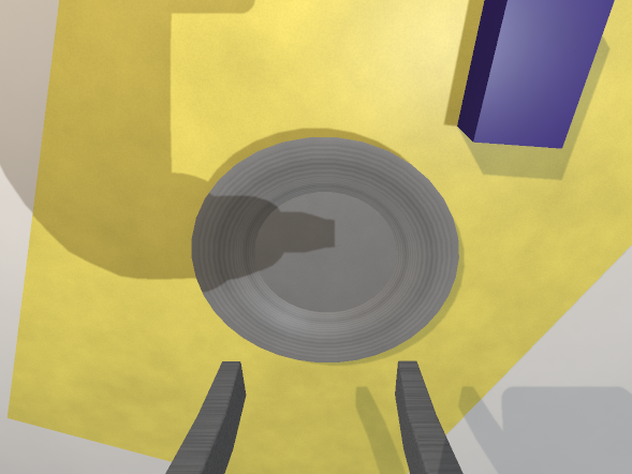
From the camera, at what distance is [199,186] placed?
215mm

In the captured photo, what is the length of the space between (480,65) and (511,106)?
2.2 centimetres

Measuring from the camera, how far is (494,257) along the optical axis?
0.23 m

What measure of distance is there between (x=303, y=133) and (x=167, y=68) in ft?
0.22

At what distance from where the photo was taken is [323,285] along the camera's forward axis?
0.781 ft

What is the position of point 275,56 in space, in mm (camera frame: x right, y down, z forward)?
(-18, -81, 182)

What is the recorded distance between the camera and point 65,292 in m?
0.26

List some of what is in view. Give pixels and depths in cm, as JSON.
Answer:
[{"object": "plate", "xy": [325, 250], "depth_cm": 22.6}, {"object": "block", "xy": [531, 62], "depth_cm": 15.2}]

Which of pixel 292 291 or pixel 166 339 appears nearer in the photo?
pixel 292 291

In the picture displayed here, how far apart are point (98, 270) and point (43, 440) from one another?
0.616 feet

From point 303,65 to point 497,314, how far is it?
0.19m

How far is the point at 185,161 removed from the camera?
0.685 ft

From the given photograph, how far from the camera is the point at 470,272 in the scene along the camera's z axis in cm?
23.4

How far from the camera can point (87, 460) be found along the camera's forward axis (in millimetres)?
344

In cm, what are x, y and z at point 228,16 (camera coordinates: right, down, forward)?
(-3.8, -9.5, 17.5)

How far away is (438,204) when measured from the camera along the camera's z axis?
0.647 feet
